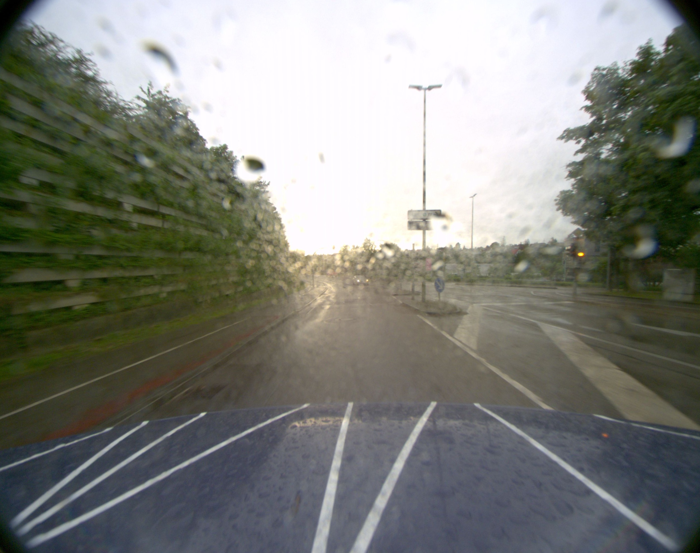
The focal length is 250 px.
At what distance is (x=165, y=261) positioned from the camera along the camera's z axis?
8.53 metres

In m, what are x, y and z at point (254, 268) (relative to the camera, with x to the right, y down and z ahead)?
(-7.17, -0.78, 18.21)

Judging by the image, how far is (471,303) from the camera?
13600 millimetres

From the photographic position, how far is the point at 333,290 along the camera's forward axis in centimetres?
2742

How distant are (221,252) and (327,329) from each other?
7.54 metres

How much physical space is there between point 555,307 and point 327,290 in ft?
63.9

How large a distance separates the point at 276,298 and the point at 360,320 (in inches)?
419

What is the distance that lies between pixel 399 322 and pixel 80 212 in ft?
31.2

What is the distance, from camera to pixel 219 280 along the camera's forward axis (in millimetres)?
11418

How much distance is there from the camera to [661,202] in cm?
915

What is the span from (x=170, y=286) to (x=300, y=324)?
456cm

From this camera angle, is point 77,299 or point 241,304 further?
point 241,304

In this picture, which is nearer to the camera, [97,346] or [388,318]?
[97,346]

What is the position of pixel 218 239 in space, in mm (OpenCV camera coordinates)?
(-7109, -2119, 13114)

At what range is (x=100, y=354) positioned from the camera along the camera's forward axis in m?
5.26

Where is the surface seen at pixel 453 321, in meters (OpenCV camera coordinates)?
(3.45, 1.44, 8.34)

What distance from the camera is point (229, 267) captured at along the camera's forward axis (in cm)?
1263

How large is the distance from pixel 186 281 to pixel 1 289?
466 cm

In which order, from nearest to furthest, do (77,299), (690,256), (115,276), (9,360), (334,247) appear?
(9,360) → (77,299) → (115,276) → (690,256) → (334,247)

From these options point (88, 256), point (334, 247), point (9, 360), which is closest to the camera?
point (9, 360)

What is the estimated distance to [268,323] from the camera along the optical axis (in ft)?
27.3

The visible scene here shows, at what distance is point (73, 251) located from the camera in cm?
566
